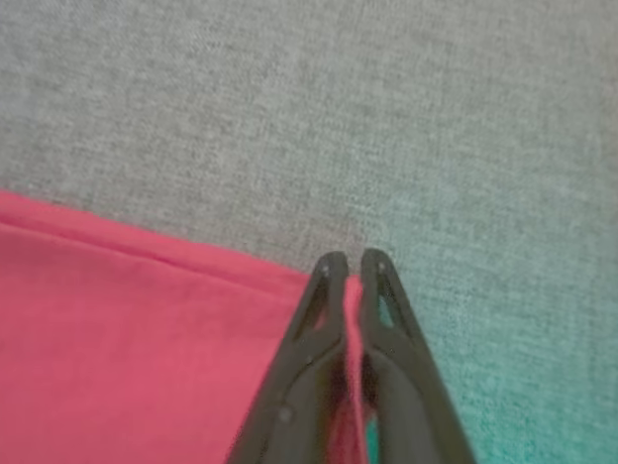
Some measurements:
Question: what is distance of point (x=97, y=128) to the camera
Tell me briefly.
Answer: The picture puts point (x=97, y=128) at a depth of 11.4 centimeters.

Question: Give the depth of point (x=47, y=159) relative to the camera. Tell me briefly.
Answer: From the lens, point (x=47, y=159) is about 11.0 centimeters away.

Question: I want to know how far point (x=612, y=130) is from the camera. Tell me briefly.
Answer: The camera sees point (x=612, y=130) at a depth of 12.5 centimeters.

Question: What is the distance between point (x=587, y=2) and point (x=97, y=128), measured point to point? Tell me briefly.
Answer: Going straight from point (x=587, y=2) to point (x=97, y=128) covers 14.4 centimeters.

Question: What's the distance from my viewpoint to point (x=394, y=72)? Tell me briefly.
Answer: The depth at point (x=394, y=72) is 12.4 centimeters.

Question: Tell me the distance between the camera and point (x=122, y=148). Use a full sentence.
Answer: From where the picture was taken, point (x=122, y=148) is about 11.2 centimeters away.

